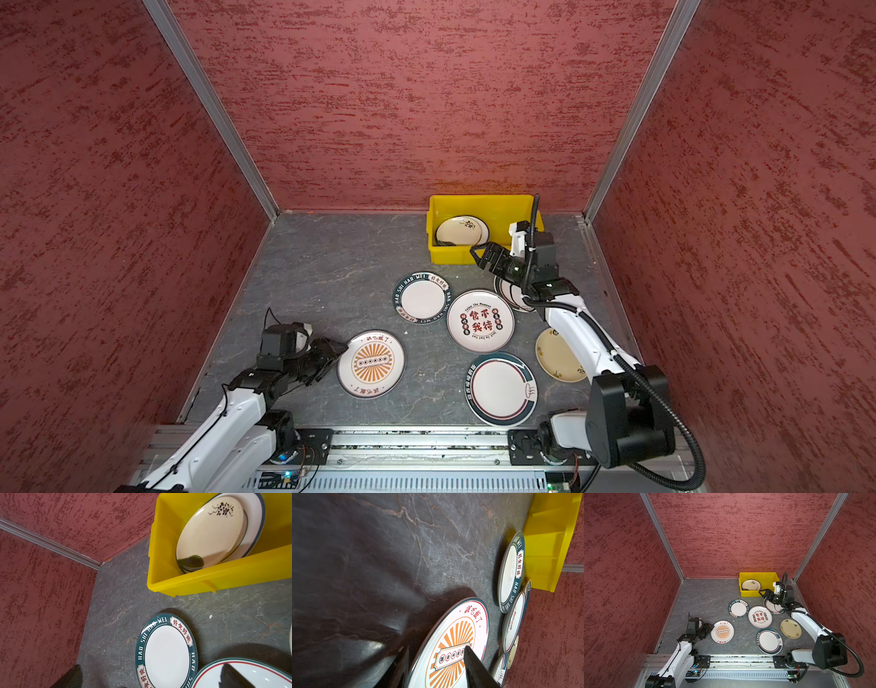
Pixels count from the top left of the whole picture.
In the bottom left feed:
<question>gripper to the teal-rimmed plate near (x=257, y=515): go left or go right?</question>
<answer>Right.</answer>
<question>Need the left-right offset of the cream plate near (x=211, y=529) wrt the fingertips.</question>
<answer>Right: 0.13 metres.</answer>
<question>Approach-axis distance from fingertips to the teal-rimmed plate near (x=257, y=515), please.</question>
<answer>About 0.20 metres.</answer>
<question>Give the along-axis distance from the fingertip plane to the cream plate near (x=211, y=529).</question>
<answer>About 0.28 metres.</answer>
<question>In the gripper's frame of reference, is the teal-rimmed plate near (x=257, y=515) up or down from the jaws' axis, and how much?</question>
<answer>Up: 0.08 metres.</answer>
